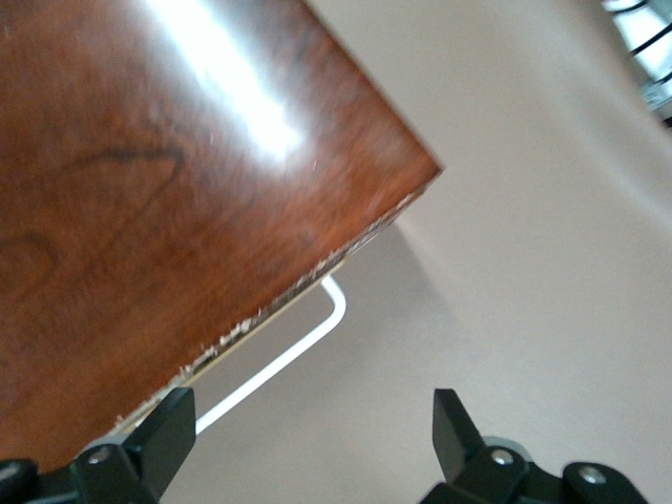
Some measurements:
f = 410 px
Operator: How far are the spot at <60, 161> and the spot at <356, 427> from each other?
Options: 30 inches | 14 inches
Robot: 14 inches
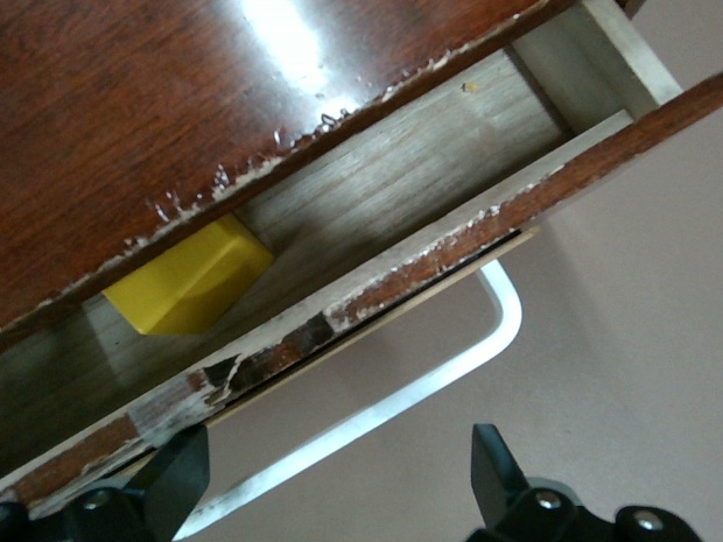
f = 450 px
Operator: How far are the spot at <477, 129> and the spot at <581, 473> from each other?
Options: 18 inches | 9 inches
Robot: 9 inches
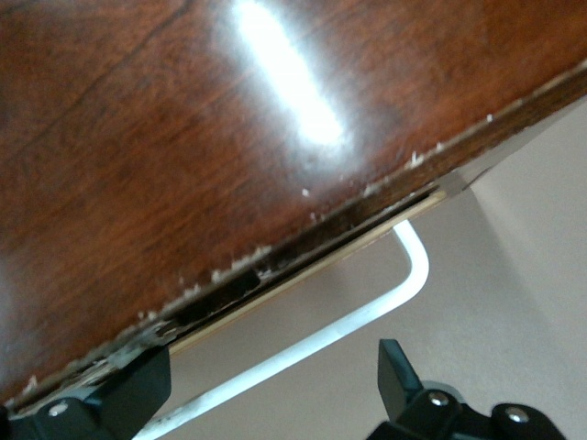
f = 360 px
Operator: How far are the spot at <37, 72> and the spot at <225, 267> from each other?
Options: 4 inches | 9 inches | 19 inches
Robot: 4 inches
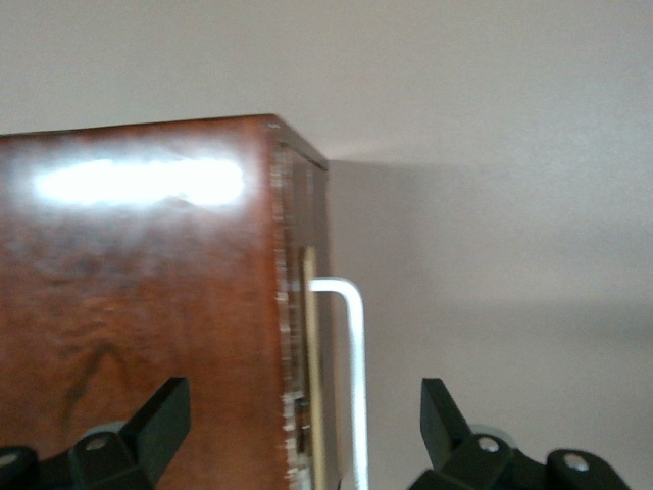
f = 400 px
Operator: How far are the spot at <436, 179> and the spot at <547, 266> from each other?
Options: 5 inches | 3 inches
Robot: 5 inches
